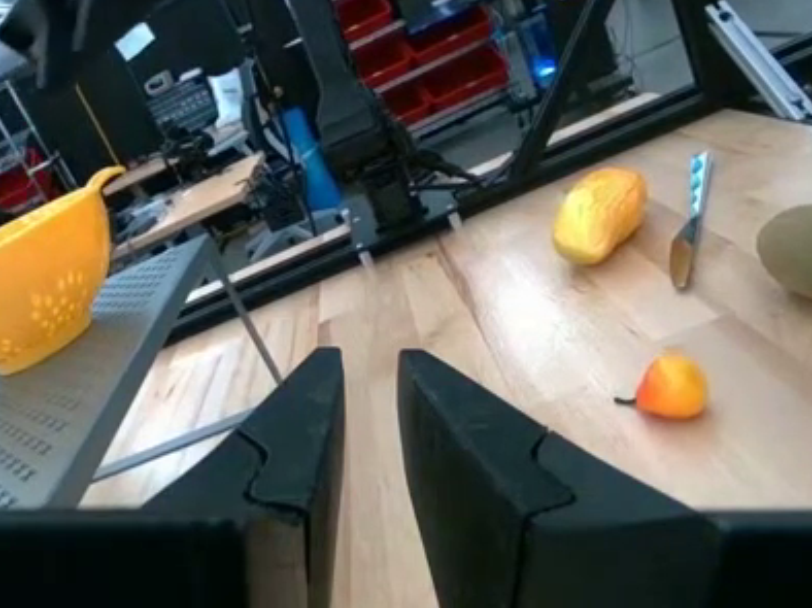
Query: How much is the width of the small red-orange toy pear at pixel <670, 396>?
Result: The small red-orange toy pear at pixel <670, 396>: about 3.3 centimetres.
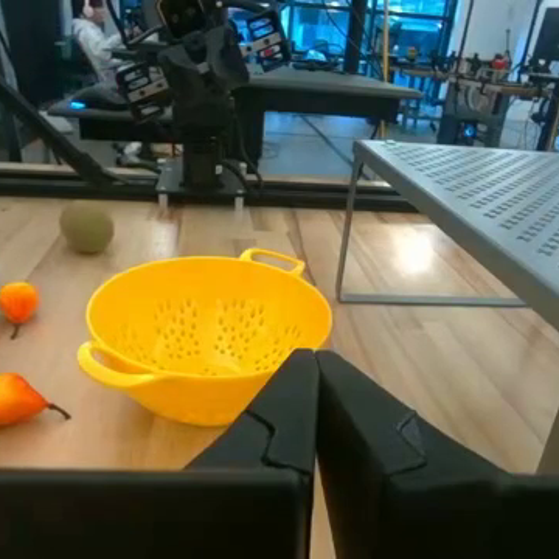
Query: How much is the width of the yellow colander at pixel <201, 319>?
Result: The yellow colander at pixel <201, 319>: about 14.8 centimetres.
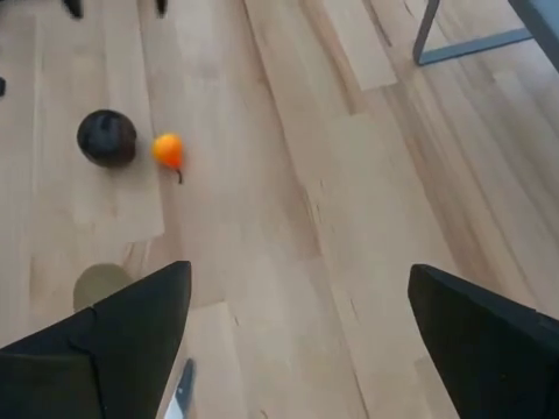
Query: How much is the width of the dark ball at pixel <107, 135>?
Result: The dark ball at pixel <107, 135>: about 5.4 centimetres.
